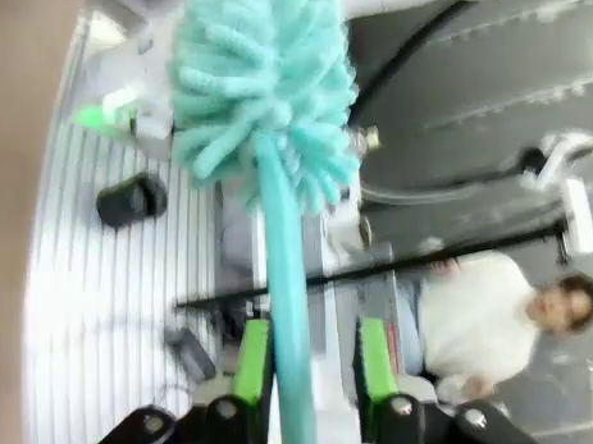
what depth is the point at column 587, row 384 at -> 2.03 m
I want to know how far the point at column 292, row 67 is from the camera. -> 0.16 m
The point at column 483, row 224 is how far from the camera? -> 2.48 m
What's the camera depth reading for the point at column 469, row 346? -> 1.56 m
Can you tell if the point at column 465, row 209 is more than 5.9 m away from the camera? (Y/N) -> N
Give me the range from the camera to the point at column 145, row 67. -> 0.73 m
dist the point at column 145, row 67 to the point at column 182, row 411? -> 0.63 m
